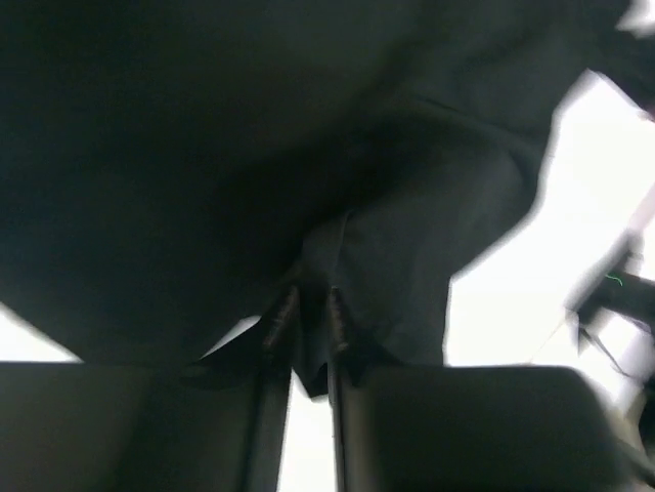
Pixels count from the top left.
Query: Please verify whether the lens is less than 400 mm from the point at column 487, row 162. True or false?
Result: True.
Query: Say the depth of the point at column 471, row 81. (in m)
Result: 0.249 m.
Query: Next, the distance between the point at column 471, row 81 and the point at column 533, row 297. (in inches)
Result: 12.7 in.
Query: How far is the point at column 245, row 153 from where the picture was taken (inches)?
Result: 7.6 in.
